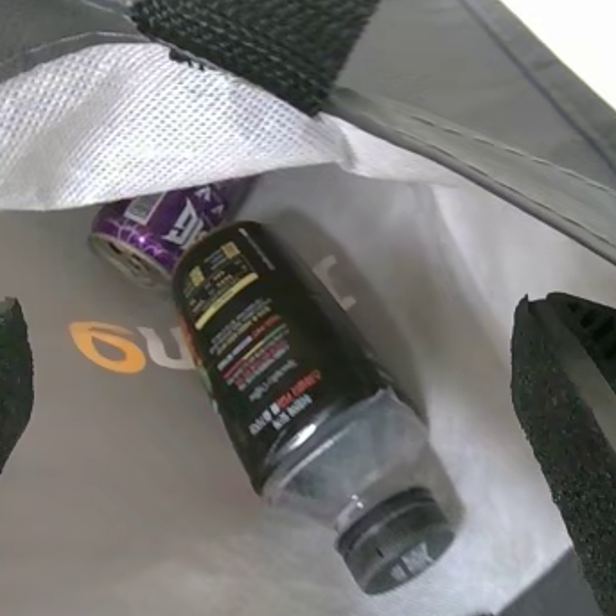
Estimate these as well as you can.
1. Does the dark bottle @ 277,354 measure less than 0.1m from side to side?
yep
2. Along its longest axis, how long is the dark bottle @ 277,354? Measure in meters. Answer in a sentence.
Along its longest axis, the dark bottle @ 277,354 measures 0.163m.
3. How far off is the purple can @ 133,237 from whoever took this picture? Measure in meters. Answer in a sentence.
The purple can @ 133,237 sits 0.328m from the camera.
